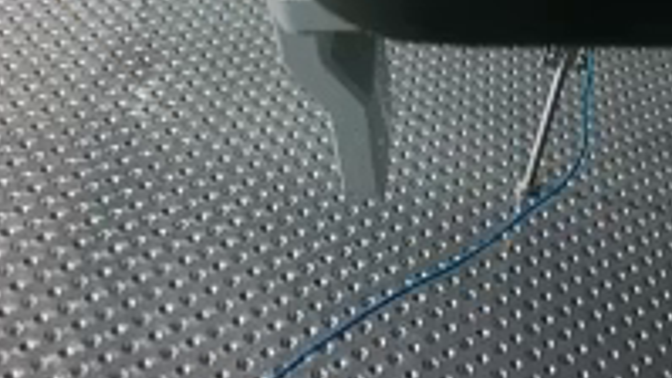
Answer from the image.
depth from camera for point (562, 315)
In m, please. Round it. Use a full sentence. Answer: From where the picture was taken, point (562, 315) is about 0.63 m away.
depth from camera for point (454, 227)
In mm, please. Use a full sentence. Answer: Point (454, 227) lies at roughly 676 mm from the camera.
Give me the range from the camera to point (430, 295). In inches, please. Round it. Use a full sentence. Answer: Measured from the camera, point (430, 295) is 25 in away.
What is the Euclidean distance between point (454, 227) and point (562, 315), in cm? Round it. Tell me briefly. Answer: Straight-line distance, point (454, 227) to point (562, 315): 10 cm.
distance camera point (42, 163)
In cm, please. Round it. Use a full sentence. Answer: In camera coordinates, point (42, 163) has a depth of 68 cm.
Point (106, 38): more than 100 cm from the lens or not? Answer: no
